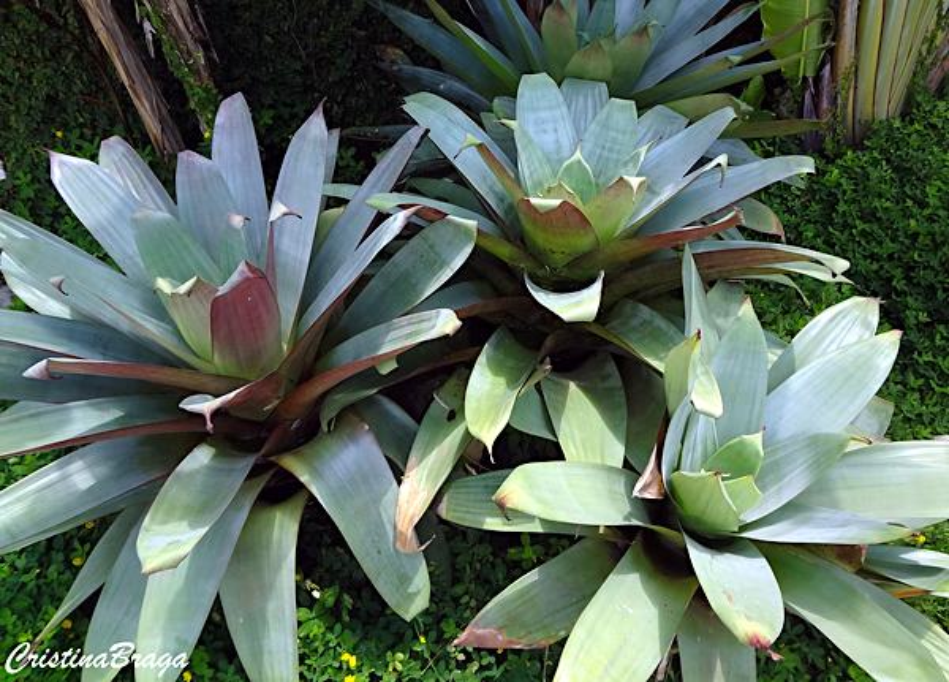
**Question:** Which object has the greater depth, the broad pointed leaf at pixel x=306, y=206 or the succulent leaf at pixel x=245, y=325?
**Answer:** Probably the broad pointed leaf.

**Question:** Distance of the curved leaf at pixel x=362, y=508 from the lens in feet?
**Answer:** Its depth is about 5.2 feet.

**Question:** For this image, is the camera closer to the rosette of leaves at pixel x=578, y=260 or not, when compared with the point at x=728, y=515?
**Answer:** Nope.

